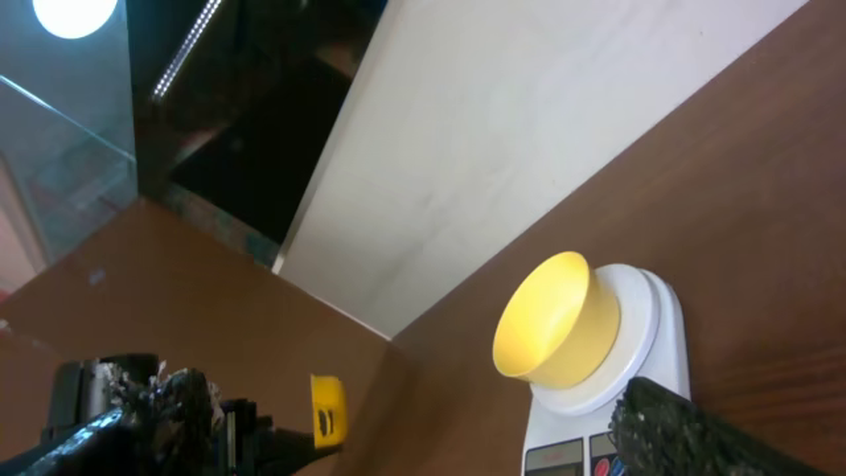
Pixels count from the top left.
Based on the wrist camera, what up or down move of the end effector aligns it with the scale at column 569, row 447?
A: up: 8.3 inches B: down: 8.3 inches
-> B
Is the scale located at the right of the gripper, in this picture?
A: No B: Yes
-> B
How far to the left or right of where the gripper is pointing is the pale yellow bowl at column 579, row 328?
A: right: 4.5 inches B: left: 4.5 inches
-> A
Looking down the gripper's axis, how far ahead of the tips is the pale yellow bowl?
A: 7.1 inches B: 4.7 inches C: 3.1 inches D: 10.8 inches
-> A
How far does the hand have to reach forward to get level with the scale?
A: 3.1 inches B: 4.4 inches C: 6.3 inches
-> C
